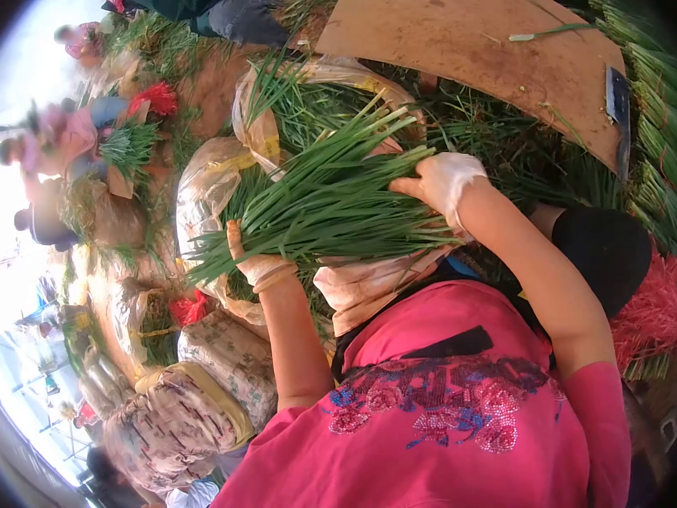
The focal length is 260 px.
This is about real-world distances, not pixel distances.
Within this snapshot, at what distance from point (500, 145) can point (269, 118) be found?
66.1 cm

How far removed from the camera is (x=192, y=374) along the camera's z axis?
77.3 centimetres

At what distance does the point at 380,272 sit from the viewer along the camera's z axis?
15.35 inches

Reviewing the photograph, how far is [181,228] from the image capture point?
81.3 centimetres

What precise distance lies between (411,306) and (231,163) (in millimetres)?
643

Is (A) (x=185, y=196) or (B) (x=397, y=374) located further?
(A) (x=185, y=196)

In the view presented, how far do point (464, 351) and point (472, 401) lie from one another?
0.085 meters

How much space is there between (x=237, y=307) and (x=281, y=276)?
1.548 feet

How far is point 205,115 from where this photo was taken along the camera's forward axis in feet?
3.312

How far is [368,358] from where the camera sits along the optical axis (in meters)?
0.324

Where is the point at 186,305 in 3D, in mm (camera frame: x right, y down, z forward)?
(-765, 259, 1136)

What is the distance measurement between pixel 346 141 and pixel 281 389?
0.363m

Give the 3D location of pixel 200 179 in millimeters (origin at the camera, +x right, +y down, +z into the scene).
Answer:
(-423, -230, 696)

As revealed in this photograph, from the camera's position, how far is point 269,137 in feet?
2.337

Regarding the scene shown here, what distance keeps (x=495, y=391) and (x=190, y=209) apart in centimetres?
86.8

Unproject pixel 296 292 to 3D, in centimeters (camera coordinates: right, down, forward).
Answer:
(-6.2, 5.6, 37.3)

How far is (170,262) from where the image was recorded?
1.207 meters

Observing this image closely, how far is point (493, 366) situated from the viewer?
0.189 meters

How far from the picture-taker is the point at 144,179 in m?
0.941
